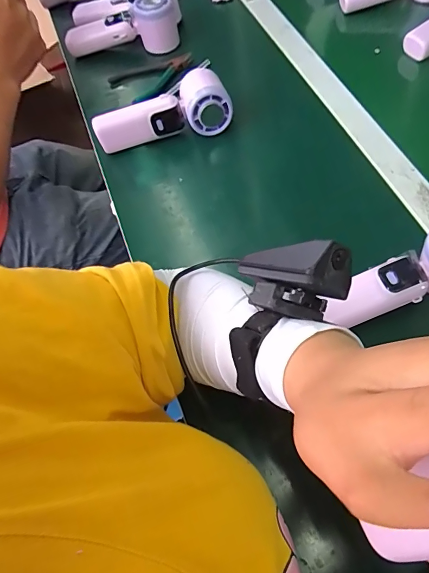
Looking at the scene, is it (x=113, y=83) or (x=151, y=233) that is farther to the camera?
(x=113, y=83)

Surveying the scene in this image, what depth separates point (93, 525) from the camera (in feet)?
0.545

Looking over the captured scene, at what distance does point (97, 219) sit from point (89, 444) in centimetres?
64.4

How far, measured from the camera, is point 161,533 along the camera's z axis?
180 mm

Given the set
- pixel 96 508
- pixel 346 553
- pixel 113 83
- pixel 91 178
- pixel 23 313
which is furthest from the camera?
pixel 91 178

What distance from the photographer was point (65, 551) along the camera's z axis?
15.5 centimetres

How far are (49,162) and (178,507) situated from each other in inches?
32.03

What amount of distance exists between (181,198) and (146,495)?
364 mm

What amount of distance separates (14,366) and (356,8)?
2.409ft

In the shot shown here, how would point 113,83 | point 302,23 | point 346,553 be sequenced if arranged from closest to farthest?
1. point 346,553
2. point 113,83
3. point 302,23

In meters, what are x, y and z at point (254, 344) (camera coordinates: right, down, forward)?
(0.022, 0.033, 0.211)

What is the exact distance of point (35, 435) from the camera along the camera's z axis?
0.175m

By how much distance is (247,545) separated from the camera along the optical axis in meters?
0.203

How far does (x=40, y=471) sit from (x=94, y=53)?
0.680 m

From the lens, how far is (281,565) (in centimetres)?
21.3

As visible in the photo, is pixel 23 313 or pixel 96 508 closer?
pixel 96 508

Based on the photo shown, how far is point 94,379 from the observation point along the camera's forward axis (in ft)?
0.712

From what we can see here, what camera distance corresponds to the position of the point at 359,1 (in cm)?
65.2

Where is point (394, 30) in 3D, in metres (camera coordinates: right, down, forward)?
(0.302, -0.419, 0.690)

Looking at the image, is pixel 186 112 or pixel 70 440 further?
pixel 186 112

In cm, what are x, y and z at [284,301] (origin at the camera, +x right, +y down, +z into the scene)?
(3.8, 0.9, 21.0)

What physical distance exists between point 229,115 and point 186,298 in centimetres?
32.2

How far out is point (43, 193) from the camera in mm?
778
